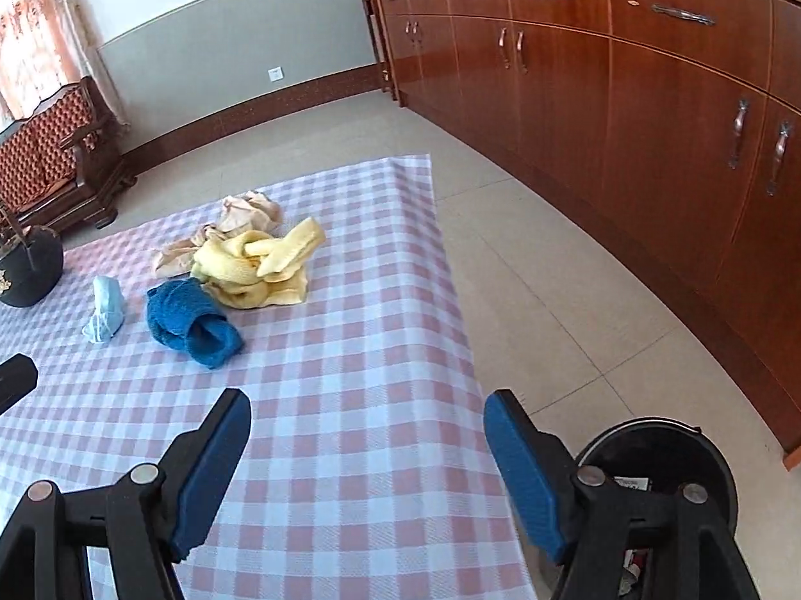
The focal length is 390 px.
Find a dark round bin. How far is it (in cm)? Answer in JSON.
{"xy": [669, 452], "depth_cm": 35.9}
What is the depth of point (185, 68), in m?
2.038
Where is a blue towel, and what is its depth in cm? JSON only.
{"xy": [185, 319], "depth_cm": 26.9}
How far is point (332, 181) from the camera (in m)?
0.466
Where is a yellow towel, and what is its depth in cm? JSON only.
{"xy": [252, 269], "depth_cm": 30.3}
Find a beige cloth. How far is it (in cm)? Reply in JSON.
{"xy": [245, 212], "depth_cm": 37.1}
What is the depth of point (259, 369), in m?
0.270
